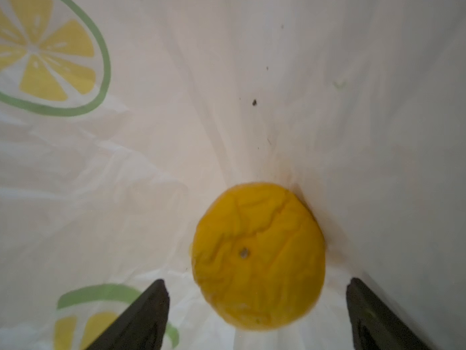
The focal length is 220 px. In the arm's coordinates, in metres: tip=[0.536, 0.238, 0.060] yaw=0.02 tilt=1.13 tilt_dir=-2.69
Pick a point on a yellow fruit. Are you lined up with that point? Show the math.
Yellow fruit: pixel (257, 255)
Going straight down, the gripper lands at: (256, 286)
Gap right in the picture ≈ -0.006 m
Gap up in the picture ≈ 0.015 m
Picture right, in the arm's axes = (cos(yaw), sin(yaw)) = (cos(0.02), sin(0.02)) = (1.000, 0.020)
Picture up, in the arm's axes = (-sin(yaw), cos(yaw)) = (-0.020, 1.000)
Move = gap right × picture right + gap up × picture up = -0.006 × (1.000, 0.020) + 0.015 × (-0.020, 1.000) = (-0.006, 0.015) m
Goal = tip + move = (0.536, 0.238) + (-0.006, 0.015) = (0.530, 0.253) m
Length of the move = √((-0.006)² + 0.015²) = 0.016 m
Lined up (within 0.02 m)? 0.016 < 0.02, so yes
